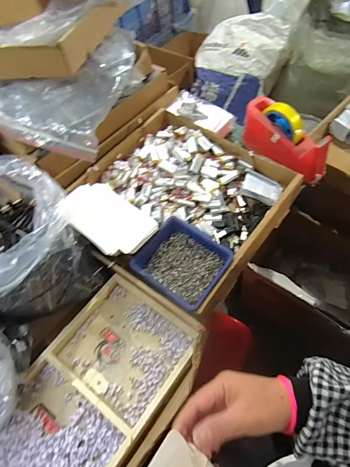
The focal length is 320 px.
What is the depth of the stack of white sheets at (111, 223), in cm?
57.8
